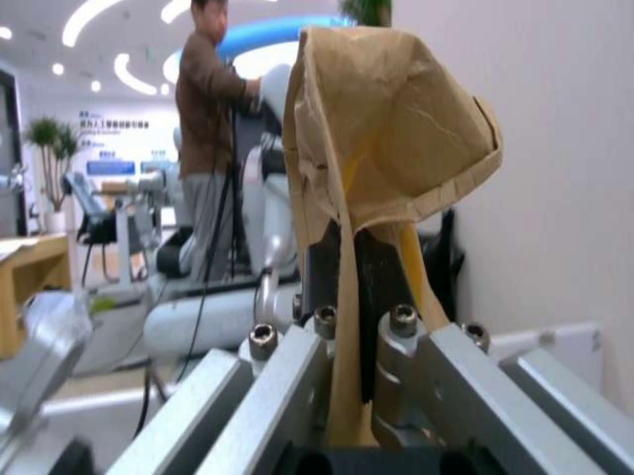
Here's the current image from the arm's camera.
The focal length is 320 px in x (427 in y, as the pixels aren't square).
distance to point column 564, row 32 minus distance to the paper bag at column 377, row 132:
73.6 cm.
point column 564, row 32 to the paper bag at column 377, row 132 dist:
104.2 cm.
Euclidean point column 190, row 183–point column 413, row 140:
166.8 cm.
